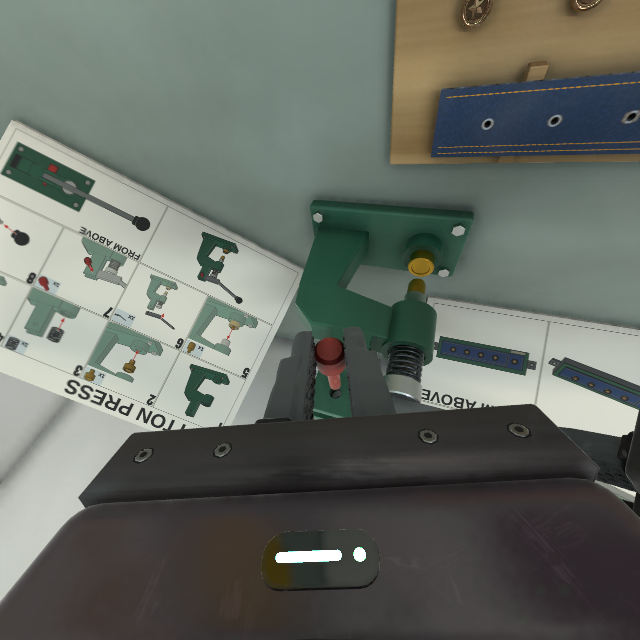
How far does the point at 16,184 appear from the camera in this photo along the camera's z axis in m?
0.355

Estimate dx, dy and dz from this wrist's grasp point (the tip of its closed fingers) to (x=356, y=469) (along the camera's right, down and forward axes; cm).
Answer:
(0.2, 1.8, -10.3)

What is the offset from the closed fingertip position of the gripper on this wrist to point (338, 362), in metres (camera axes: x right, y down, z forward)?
(0.004, 0.009, -0.014)

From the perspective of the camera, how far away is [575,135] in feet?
0.615

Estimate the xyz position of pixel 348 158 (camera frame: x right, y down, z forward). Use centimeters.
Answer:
(2.8, -15.7, 26.8)

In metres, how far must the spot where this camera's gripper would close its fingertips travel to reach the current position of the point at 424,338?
0.095

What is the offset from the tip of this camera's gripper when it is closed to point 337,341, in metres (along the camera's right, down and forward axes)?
(0.004, -0.002, -0.008)

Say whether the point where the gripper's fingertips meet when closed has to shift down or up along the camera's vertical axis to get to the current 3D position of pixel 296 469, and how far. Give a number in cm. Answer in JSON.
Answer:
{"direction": "down", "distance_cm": 1.9}

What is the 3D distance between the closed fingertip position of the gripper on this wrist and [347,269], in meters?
0.138

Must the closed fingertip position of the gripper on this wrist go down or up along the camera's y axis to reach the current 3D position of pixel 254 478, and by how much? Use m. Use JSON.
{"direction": "down", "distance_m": 0.021}

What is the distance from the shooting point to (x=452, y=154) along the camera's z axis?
0.219 m

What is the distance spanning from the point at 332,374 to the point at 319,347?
1.8 centimetres

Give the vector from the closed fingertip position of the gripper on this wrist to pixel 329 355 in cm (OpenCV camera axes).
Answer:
(0.0, 0.5, -1.3)

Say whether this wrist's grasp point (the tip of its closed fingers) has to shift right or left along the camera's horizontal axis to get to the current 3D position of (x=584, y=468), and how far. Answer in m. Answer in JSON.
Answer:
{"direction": "right", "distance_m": 0.046}

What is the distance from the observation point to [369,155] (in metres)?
0.260

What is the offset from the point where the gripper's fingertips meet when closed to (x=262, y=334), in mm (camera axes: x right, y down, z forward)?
(-90, 7, 243)

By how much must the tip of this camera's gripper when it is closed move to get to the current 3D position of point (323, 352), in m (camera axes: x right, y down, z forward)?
(-0.004, 0.004, -0.011)

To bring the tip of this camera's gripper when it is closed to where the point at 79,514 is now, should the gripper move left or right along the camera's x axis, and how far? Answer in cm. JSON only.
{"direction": "left", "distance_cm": 5.6}

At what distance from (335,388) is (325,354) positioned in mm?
47
